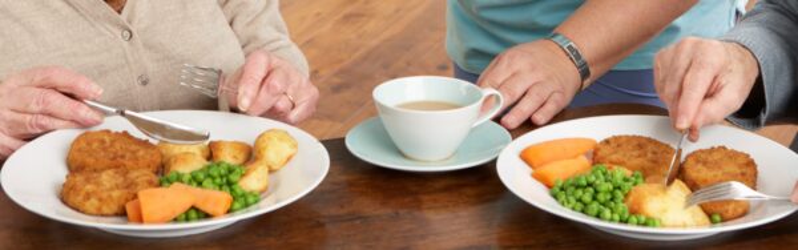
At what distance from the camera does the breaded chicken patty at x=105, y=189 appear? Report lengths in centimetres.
134.8 cm
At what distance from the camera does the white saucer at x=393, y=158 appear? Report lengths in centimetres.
147.1 cm
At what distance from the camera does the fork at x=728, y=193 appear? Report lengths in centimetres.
132.2 cm
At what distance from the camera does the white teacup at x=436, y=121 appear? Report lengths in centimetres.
142.3 cm
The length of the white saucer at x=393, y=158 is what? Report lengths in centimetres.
14.9 cm
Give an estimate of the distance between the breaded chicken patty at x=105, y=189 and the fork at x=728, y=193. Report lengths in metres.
0.525 m
